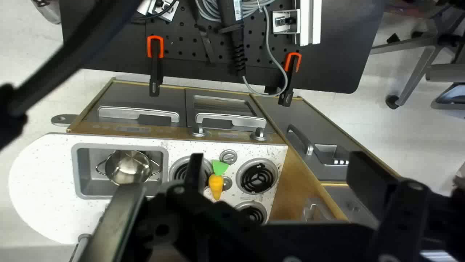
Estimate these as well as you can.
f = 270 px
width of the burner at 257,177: 9.8 centimetres
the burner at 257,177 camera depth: 79.0 centimetres
